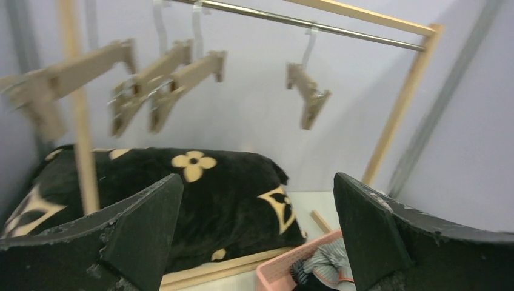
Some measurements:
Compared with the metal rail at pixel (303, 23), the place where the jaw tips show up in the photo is lower.
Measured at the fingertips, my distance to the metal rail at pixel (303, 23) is 314mm.
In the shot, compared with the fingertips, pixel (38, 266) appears lower.
